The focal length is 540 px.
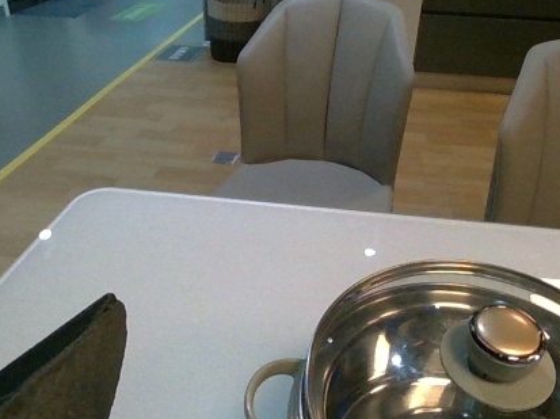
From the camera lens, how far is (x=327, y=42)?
1487 millimetres

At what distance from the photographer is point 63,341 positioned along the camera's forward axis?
84 mm

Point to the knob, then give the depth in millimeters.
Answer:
[505,336], 321 millimeters

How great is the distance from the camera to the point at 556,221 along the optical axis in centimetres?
123.6

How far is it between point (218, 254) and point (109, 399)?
2.092ft

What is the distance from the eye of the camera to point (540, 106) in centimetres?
110.7

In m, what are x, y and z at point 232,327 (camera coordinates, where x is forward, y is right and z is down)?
(0.612, -0.053, 0.132)

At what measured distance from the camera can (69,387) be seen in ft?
0.263

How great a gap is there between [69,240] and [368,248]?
41.0cm

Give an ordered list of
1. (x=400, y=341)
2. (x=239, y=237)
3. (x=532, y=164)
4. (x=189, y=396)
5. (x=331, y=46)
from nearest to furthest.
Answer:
(x=400, y=341), (x=189, y=396), (x=239, y=237), (x=532, y=164), (x=331, y=46)

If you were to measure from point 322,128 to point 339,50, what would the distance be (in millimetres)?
233

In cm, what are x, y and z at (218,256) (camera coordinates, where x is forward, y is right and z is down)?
(72.4, -8.0, 6.3)

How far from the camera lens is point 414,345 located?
0.430 metres

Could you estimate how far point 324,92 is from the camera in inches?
61.11

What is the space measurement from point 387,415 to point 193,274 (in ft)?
1.128

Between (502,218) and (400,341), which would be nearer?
(400,341)

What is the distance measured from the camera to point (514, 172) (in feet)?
3.699

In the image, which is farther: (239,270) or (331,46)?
(331,46)
